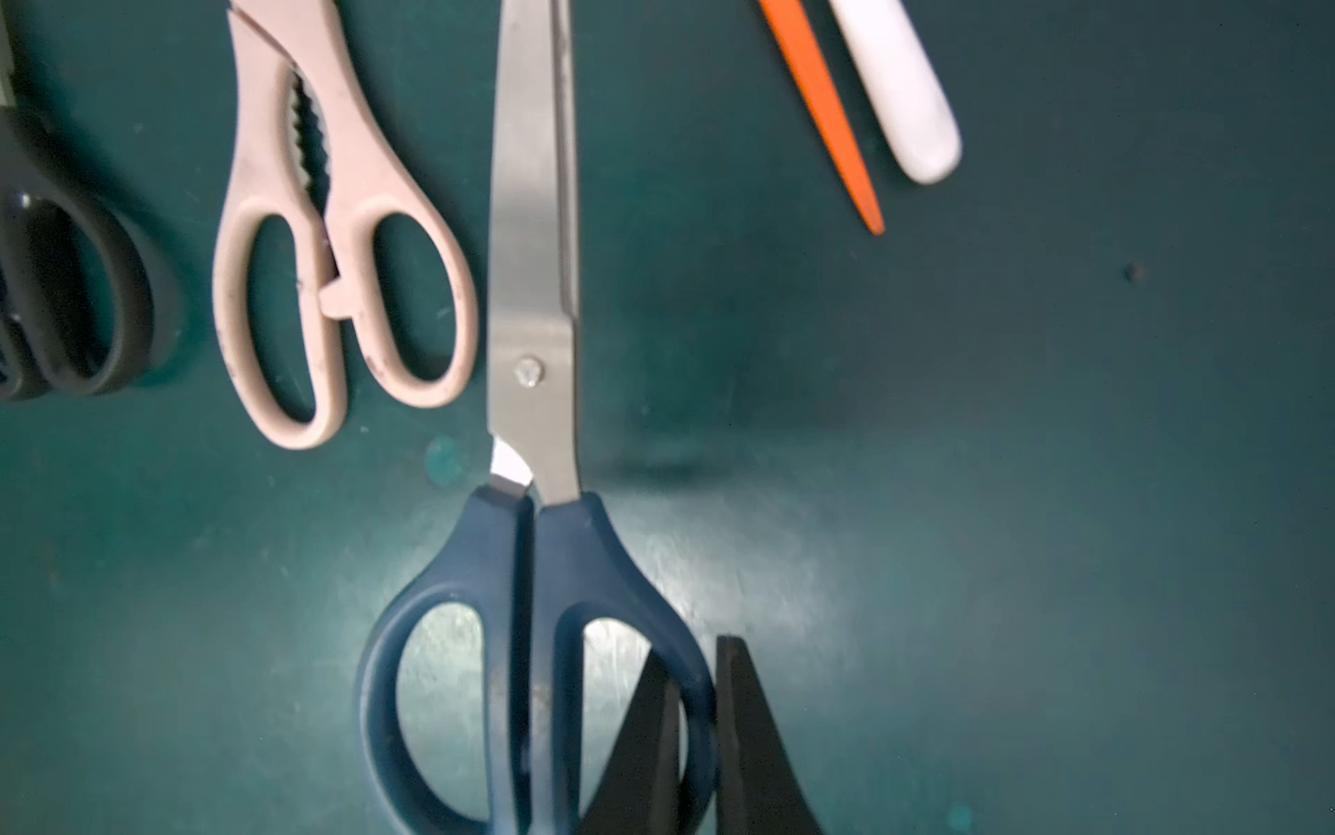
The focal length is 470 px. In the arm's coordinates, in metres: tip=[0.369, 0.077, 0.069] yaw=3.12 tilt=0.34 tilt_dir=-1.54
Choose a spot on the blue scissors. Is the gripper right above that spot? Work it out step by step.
Blue scissors: at (461, 577)
Where the gripper would land: (693, 684)
Error right in the image ≈ -0.043 m
Error up in the image ≈ 0.024 m
Image right, in the arm's axes = (cos(yaw), sin(yaw)) = (cos(3.12), sin(3.12)) = (-1.000, 0.022)
Image up, in the arm's axes = (-sin(yaw), cos(yaw)) = (-0.022, -1.000)
Move = error right × image right + error up × image up = -0.043 × (-1.000, 0.022) + 0.024 × (-0.022, -1.000) = (0.042, -0.025) m
Target = tip + move = (0.369, 0.077) + (0.042, -0.025) = (0.411, 0.052) m
Distance to move = √(0.042² + (-0.025)²) = 0.049 m
Lined up (within 0.02 m)? 0.049 ≥ 0.02, so no
